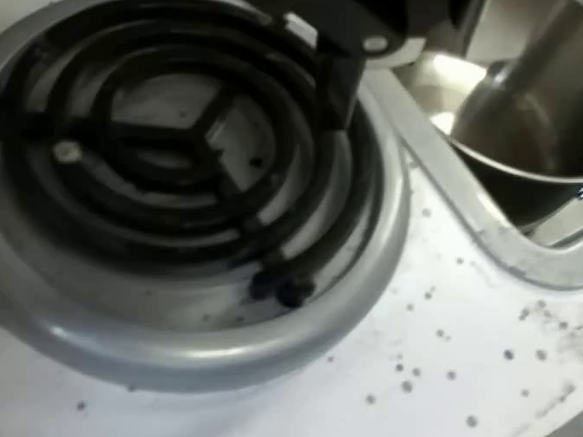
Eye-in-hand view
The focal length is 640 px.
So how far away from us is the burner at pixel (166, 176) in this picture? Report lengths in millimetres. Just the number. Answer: 168
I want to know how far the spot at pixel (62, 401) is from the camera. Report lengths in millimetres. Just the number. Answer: 145
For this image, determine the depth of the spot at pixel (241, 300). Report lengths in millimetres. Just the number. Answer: 161
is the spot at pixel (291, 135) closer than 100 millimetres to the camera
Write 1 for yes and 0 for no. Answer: 0
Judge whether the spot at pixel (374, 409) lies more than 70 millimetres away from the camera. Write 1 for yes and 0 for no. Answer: 1
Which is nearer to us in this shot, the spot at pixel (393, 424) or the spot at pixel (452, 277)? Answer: spot at pixel (393, 424)
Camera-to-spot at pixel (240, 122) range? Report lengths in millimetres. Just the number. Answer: 193
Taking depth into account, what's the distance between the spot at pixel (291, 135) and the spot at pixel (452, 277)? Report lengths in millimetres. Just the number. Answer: 64
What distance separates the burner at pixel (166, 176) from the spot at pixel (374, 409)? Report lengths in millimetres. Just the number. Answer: 81
